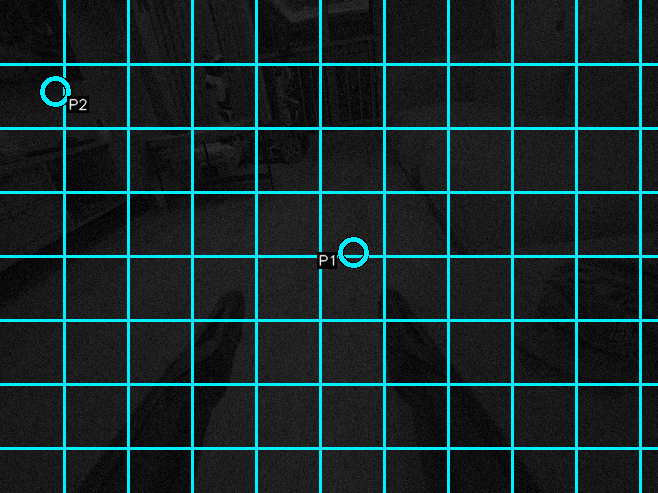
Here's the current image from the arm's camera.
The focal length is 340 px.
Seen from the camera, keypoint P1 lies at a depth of 4.3 ft.
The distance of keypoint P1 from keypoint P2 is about 6.8 ft.
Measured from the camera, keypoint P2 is 6.3 ft away.
